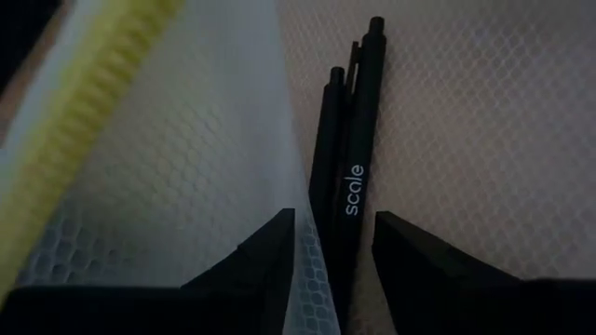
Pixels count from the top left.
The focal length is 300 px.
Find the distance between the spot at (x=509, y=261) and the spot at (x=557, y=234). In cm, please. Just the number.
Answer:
1.4
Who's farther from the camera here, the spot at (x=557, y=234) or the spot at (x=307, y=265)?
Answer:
spot at (x=307, y=265)
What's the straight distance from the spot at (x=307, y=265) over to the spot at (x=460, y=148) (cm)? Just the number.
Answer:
6.6
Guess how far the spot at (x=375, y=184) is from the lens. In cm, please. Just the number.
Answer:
11.0
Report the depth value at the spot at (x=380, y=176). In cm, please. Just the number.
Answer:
11.0
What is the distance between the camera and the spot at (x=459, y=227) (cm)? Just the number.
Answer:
9.4
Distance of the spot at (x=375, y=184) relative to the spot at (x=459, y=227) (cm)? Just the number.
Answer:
3.0
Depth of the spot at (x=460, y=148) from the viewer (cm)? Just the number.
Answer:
10.0
